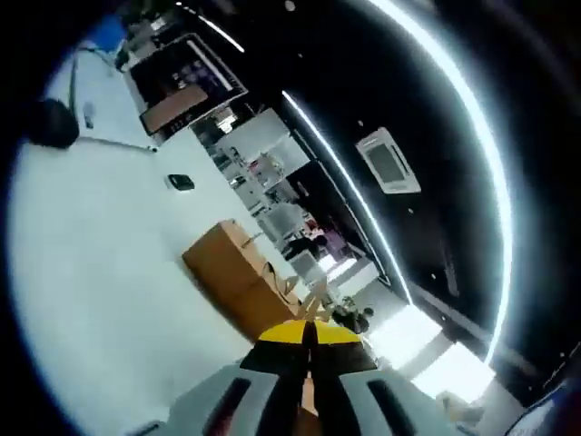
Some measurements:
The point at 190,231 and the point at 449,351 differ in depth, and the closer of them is the point at 190,231.
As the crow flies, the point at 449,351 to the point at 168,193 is 17.1 ft.
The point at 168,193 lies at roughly 1.0 ft from the camera.
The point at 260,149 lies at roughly 15.5 ft from the camera.
